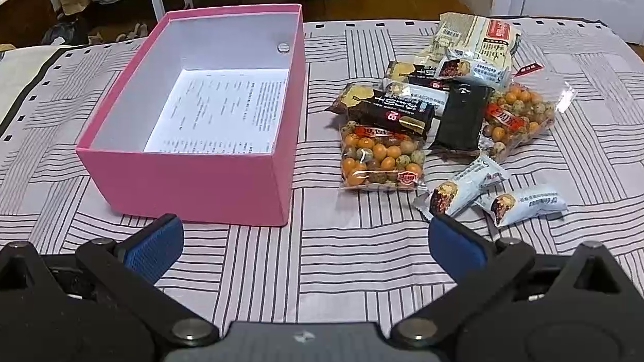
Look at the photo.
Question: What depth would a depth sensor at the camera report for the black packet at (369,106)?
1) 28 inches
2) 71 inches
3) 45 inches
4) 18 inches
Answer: 4

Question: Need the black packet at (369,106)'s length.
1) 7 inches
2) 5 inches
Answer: 2

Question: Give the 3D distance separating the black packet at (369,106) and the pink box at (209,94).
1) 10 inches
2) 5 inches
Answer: 1

